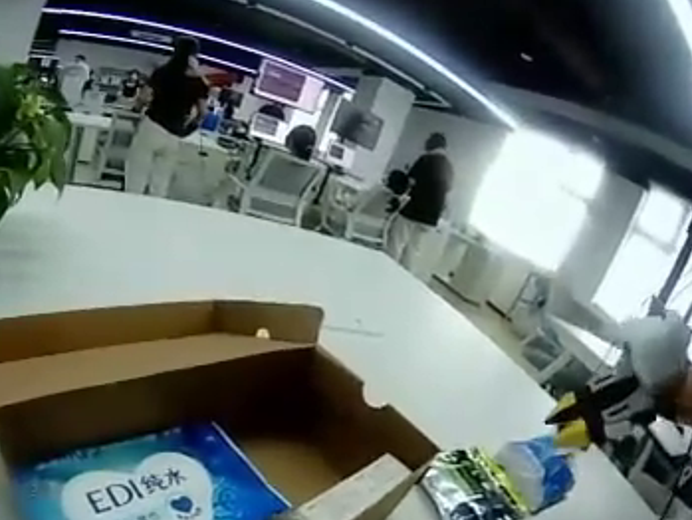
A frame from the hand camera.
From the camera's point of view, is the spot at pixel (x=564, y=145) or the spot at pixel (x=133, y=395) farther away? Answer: The spot at pixel (x=564, y=145)
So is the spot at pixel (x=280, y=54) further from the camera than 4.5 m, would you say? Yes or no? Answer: Yes
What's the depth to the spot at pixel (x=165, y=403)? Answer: 0.26 m
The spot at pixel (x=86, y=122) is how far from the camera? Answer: 2.58 m
